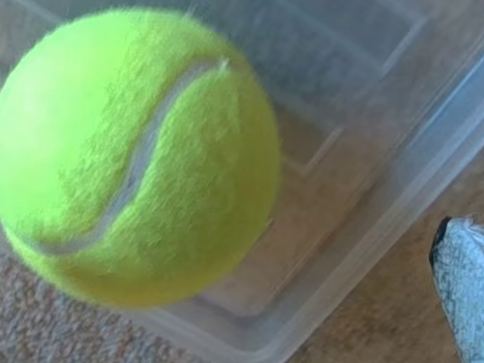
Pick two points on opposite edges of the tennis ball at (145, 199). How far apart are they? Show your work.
Physical size ≈ 6.0 cm
Edges: (90, 16), (176, 300)
Size in pixels = √((176 - 90)² + (300 - 16)²) = 297 px
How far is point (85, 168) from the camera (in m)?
0.12
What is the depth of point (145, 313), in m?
0.21
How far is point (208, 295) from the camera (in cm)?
20.1
